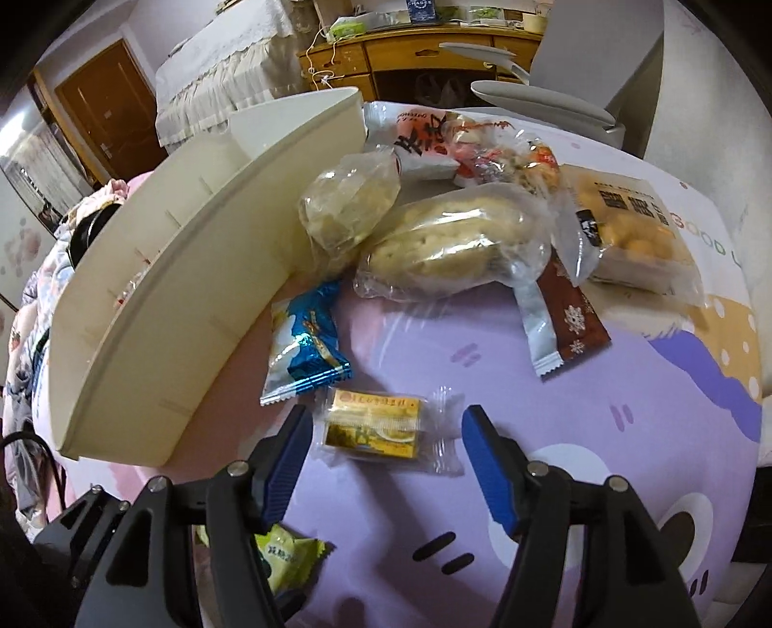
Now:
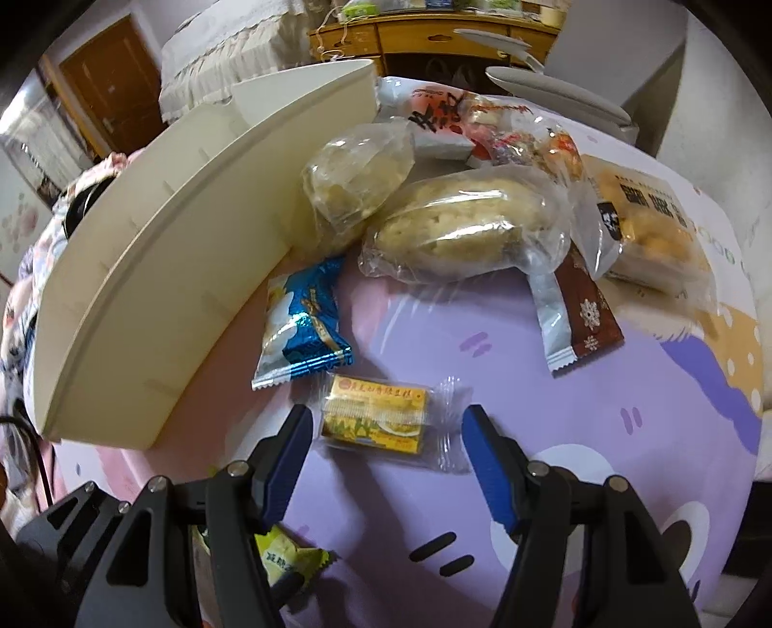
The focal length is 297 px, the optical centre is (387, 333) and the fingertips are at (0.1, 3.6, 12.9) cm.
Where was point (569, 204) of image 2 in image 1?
[550, 215]
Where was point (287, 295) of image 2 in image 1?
[289, 318]
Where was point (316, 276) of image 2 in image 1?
[316, 299]
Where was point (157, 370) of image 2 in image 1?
[170, 390]
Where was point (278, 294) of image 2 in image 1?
[281, 317]
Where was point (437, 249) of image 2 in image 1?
[425, 269]
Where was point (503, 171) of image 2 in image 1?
[484, 190]
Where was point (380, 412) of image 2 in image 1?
[377, 420]
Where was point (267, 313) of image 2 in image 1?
[272, 335]
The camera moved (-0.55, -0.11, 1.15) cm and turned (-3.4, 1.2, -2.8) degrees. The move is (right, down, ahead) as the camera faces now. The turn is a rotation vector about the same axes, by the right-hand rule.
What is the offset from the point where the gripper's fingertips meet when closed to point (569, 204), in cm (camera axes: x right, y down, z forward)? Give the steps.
In image 1: (550, 215)
Lens distortion: too large to triangulate
Depth by eye ≈ 11.8 cm
Right of the camera ≈ 9.2 cm
Down from the camera ≈ -6.4 cm
Offset = (right, down, depth) − fingertips = (9.2, -6.4, 11.8) − (0.1, 3.6, 12.9) = (9.1, -10.0, -1.1) cm
Would the fingertips close on that exact spot? no
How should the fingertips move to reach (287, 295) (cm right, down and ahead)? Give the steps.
In image 1: (289, 318)
Lens distortion: small
Corrected for the turn = (289, 318) rotated by (3.4, -1.2, 2.8) degrees = (283, 295)
Parallax in x = 283 − 287 = -4 px, too small to triangulate
Depth by eye ≈ 13.6 cm
Right of the camera ≈ -4.8 cm
Down from the camera ≈ -1.8 cm
Offset = (right, down, depth) − fingertips = (-4.8, -1.8, 13.6) − (0.1, 3.6, 12.9) = (-4.9, -5.4, 0.7) cm
Would the fingertips close on that exact spot? no
